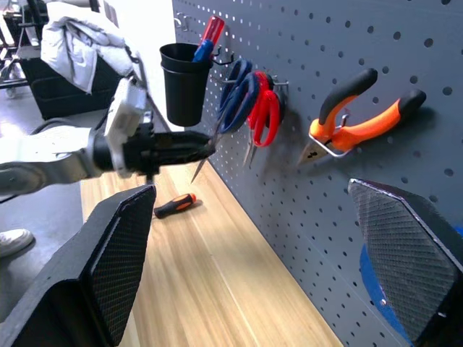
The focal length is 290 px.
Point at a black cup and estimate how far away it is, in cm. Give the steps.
Position in the image: (184, 83)
Edge pixels: (165, 86), (206, 82)
Size in pixels = √((206 − 165)² + (86 − 82)²) = 41 px
Actual size ≈ 6.8 cm
Distance from the camera = focal length × actual size ÷ size in pixels = 290 × 6.8 ÷ 41 = 48.1 cm
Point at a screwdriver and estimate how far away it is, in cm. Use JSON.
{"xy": [175, 205], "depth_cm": 54.7}
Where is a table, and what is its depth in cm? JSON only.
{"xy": [216, 290], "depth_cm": 42.0}
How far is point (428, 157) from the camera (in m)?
0.202
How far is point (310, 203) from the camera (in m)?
0.345
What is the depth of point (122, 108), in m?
0.300
